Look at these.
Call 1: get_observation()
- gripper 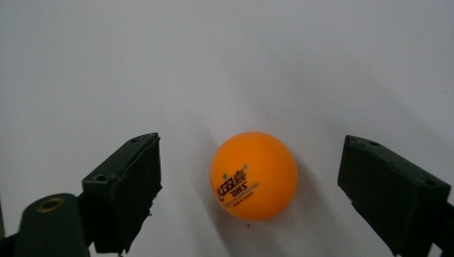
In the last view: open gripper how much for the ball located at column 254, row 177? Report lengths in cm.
Roughly 3.9 cm.

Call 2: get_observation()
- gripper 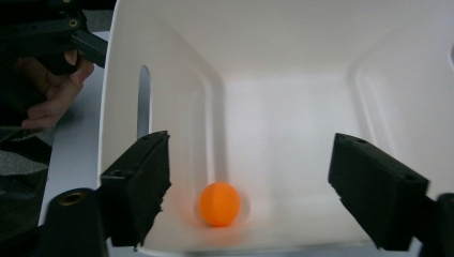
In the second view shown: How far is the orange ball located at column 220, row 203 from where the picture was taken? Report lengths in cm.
Roughly 22.3 cm.

